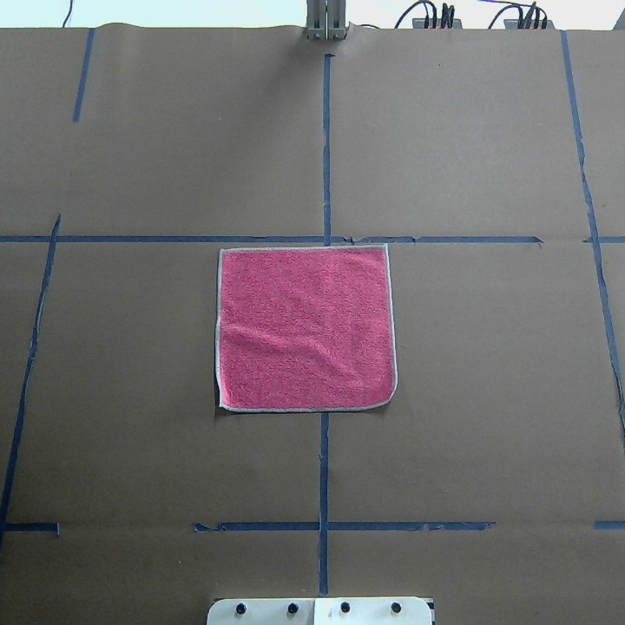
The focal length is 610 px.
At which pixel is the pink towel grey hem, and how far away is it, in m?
(299, 329), 0.846 m
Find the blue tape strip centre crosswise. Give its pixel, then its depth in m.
(29, 240), 0.895 m
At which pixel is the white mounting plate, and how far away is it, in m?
(374, 611), 0.710 m
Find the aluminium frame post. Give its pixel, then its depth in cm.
(325, 20), 99.0 cm
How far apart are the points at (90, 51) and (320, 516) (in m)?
0.838
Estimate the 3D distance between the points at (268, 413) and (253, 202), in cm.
32.5
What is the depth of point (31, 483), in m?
0.769
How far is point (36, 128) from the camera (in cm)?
96.8
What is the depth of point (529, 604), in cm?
72.9
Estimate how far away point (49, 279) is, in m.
0.867
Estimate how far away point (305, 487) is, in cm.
77.0
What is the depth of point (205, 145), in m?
0.951
